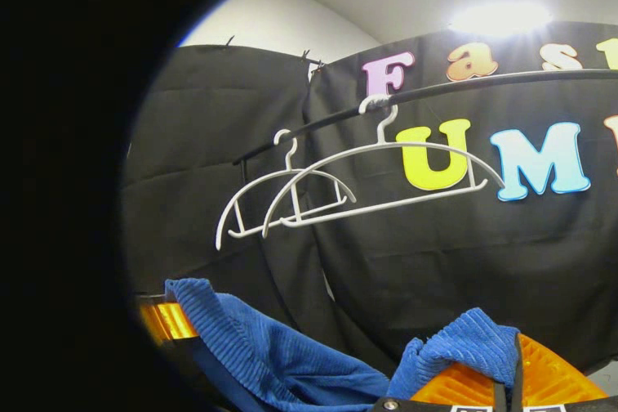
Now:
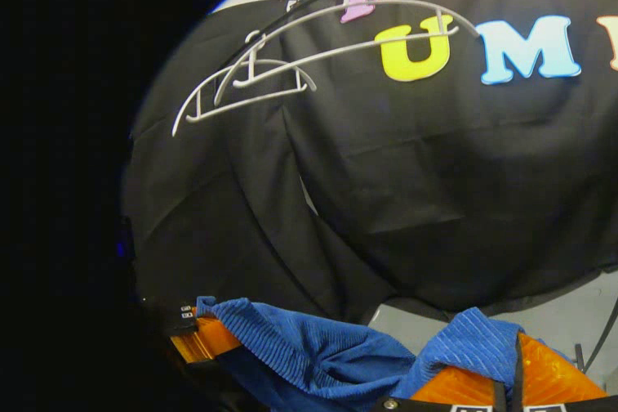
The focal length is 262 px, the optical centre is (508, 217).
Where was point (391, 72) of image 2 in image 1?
[412, 179]
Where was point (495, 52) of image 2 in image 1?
[511, 167]
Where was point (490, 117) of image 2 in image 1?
[506, 234]
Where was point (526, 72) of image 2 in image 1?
[539, 188]
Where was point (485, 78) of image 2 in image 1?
[501, 195]
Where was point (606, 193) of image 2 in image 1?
[614, 295]
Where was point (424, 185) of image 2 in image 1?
[444, 293]
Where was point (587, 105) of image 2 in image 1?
[596, 219]
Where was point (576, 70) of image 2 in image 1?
[586, 184]
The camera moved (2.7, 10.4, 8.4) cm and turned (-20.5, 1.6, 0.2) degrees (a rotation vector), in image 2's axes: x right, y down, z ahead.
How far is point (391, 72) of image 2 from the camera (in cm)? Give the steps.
Match in image 1: (412, 179)
Lens distortion: too large to triangulate
Depth by eye ≈ 73.5 cm
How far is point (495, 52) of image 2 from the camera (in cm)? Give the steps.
Match in image 1: (511, 167)
Lens distortion: too large to triangulate
Depth by eye ≈ 72.6 cm
